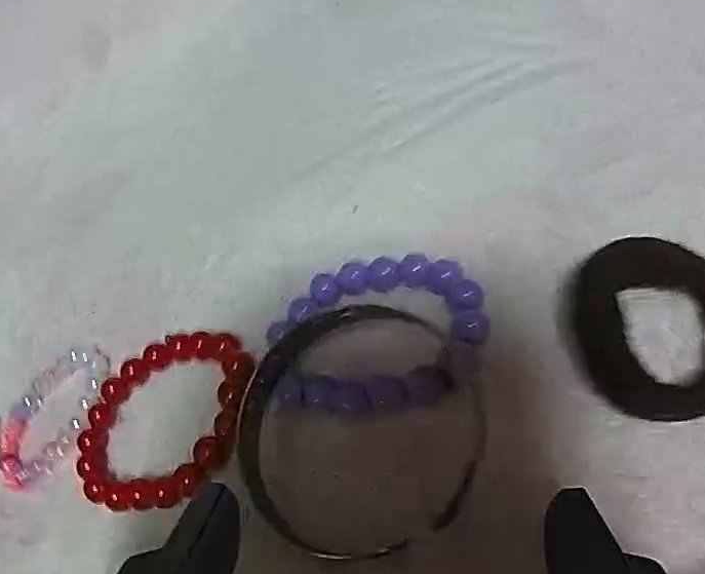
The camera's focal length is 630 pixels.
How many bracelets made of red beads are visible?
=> One
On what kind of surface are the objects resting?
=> A pale, slightly wrinkled cloth
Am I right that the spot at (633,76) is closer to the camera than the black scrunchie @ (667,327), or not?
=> No.
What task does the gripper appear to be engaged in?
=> The gripper appears to be approaching a group of ring-shaped accessories, possibly to pick one up.
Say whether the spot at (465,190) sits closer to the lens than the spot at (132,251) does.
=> Yes.
